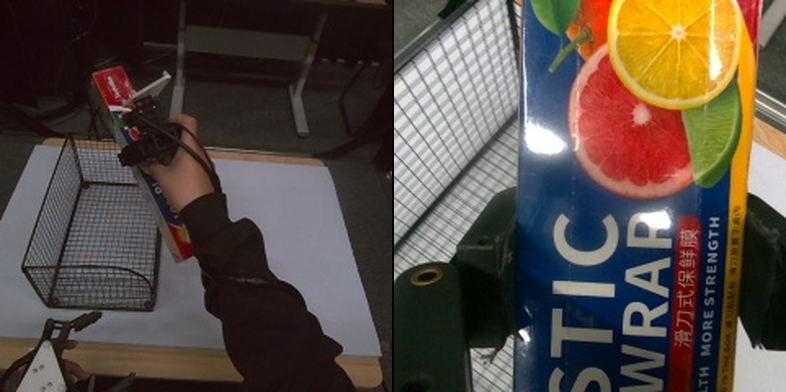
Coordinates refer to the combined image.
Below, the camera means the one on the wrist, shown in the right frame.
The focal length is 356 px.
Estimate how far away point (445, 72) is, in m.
0.276
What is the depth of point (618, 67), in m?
0.070
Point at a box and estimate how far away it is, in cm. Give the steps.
Pixel: (633, 203)
Edge pixels: (518, 192), (745, 199)
Size in pixels = √((745 - 518)² + (199 - 192)²) = 227 px
Real size ≈ 4.6 cm
Depth = focal length · real size / size in pixels = 356 · 4.6 / 227 = 7.2 cm
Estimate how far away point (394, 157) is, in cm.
27.9
